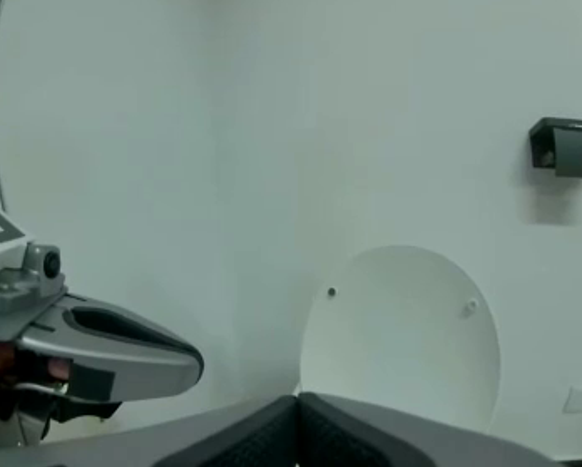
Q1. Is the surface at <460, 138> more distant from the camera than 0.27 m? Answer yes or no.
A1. Yes

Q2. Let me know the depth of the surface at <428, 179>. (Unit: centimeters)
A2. 64.3 cm

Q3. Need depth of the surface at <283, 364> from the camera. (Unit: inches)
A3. 36.0 in

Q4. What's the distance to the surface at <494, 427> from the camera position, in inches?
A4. 20.7 in

